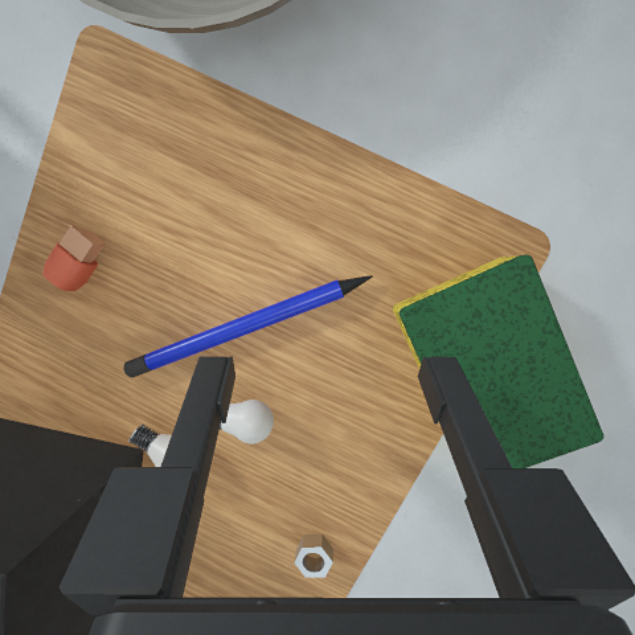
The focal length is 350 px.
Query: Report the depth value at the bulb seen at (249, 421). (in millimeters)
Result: 173 mm
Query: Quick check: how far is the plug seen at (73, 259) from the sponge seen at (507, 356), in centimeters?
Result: 21.5 cm
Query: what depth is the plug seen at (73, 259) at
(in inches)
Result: 6.8 in
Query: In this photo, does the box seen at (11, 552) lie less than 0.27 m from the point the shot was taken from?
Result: yes
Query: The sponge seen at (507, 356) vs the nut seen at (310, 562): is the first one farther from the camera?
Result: no
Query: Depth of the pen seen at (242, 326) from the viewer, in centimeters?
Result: 17.9 cm
